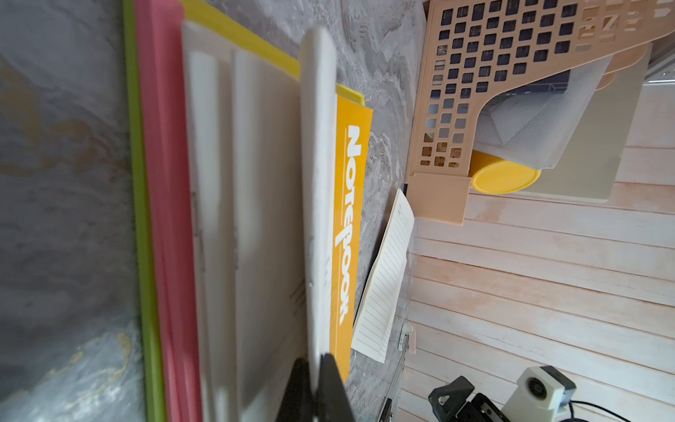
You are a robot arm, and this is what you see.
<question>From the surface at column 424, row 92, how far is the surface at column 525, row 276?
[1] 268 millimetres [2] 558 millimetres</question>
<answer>[2] 558 millimetres</answer>
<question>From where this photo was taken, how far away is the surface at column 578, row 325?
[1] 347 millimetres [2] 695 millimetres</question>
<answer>[2] 695 millimetres</answer>
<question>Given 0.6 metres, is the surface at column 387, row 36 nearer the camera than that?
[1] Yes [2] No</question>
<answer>[1] Yes</answer>
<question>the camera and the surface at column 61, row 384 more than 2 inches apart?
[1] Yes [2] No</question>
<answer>[1] Yes</answer>
